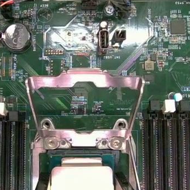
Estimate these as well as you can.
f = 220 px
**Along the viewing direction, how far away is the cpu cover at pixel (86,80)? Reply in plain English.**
The cpu cover at pixel (86,80) is at a depth of 4 in.

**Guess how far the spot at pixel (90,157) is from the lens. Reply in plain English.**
The spot at pixel (90,157) sits 6 in from the camera.

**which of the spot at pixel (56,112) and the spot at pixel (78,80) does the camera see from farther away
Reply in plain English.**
Between the spot at pixel (78,80) and the spot at pixel (56,112), the one that lies farther from the camera is the spot at pixel (56,112).

